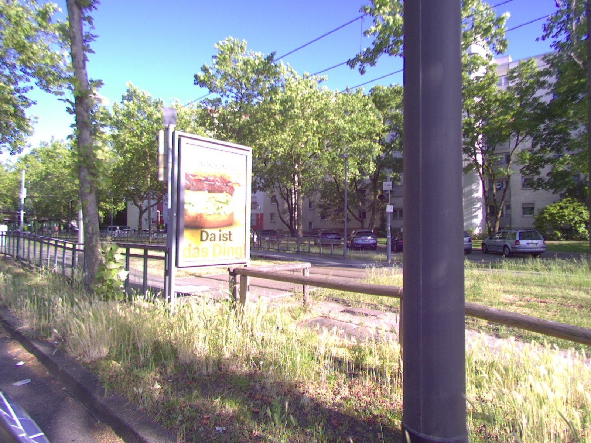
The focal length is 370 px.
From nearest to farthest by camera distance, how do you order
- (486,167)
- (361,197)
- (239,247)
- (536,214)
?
1. (239,247)
2. (486,167)
3. (536,214)
4. (361,197)

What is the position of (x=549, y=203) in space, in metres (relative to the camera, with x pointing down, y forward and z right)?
(-1.76, 36.52, 25.32)

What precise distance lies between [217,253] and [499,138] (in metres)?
29.0

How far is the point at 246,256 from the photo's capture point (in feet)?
20.5

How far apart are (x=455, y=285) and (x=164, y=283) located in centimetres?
690

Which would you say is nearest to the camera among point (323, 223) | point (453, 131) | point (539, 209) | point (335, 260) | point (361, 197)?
point (453, 131)

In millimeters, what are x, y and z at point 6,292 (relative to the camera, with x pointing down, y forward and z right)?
(1315, 7092, -5516)

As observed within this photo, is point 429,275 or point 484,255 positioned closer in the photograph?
point 429,275

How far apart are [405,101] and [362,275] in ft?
31.0

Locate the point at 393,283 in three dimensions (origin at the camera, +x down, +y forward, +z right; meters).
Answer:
(1.45, 8.82, 2.35)

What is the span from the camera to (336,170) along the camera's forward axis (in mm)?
33818

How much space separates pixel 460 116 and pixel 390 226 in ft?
151

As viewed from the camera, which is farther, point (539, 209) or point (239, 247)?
point (539, 209)

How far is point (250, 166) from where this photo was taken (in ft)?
20.8

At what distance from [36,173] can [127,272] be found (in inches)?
2502

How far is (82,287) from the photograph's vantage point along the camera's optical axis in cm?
803

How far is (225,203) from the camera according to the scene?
5954mm

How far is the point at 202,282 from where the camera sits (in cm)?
953

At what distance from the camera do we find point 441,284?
8257mm

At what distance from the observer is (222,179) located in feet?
19.4

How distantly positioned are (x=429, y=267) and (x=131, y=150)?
24678mm

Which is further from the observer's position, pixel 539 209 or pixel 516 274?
pixel 539 209

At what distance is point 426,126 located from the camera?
76.9 inches
